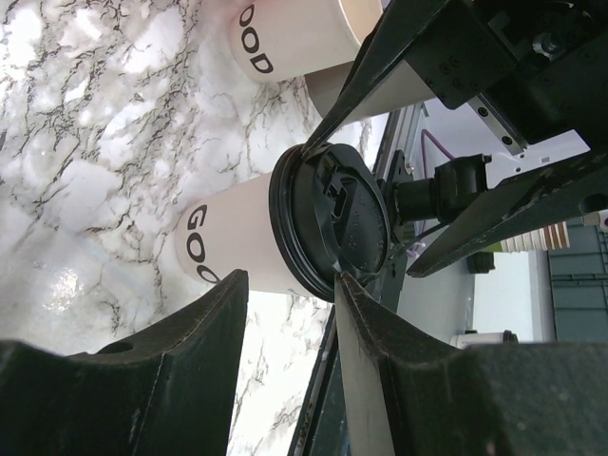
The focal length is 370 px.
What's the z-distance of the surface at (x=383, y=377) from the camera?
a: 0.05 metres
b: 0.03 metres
a: 0.05 metres
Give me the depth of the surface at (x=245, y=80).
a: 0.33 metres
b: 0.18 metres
a: 0.33 metres
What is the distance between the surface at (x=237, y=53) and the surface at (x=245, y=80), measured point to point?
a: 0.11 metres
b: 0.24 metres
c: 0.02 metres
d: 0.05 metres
c: 0.02 metres
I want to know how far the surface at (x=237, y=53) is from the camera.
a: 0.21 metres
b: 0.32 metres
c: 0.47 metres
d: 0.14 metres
b: 0.32 metres
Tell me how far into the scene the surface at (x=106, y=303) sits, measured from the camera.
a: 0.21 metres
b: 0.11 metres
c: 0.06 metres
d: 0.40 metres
a: 0.21 metres
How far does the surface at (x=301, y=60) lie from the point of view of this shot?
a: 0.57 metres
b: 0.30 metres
b: 0.30 metres
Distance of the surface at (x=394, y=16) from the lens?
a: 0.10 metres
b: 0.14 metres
b: 0.14 metres
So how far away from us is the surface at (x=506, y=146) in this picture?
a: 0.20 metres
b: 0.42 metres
a: 0.20 metres
